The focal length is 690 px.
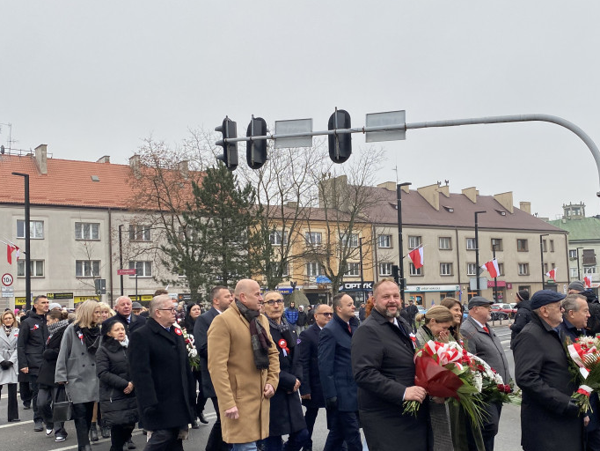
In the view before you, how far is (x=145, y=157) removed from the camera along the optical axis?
139 feet

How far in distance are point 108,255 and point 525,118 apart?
4996cm

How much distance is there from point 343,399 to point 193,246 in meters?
30.5

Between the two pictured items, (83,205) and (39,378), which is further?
(83,205)

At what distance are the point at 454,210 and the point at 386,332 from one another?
7136 centimetres

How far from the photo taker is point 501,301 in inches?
2753

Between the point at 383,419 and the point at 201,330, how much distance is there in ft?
16.3

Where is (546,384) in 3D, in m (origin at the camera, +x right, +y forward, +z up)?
(1.82, 4.96, -1.17)

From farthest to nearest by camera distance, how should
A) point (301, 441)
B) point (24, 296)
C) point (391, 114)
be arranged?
point (24, 296)
point (391, 114)
point (301, 441)

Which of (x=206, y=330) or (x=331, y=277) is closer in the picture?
(x=206, y=330)

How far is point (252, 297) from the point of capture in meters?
5.87

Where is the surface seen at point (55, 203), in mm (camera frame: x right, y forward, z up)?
(-19526, 57762, 1744)

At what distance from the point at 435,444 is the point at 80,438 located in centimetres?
513

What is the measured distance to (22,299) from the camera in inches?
2193

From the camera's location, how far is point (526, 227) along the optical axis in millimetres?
77037

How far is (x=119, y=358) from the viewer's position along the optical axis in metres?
8.18

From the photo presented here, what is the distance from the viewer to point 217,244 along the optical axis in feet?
122

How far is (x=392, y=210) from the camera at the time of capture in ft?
232

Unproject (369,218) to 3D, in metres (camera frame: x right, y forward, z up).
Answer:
(6.50, 64.12, 0.60)

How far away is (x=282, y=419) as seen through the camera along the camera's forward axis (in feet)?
20.3

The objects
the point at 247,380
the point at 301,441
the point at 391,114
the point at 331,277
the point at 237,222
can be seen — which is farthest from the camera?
the point at 331,277

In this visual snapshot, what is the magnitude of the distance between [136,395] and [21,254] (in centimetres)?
5149

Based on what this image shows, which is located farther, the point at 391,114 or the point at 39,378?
the point at 391,114
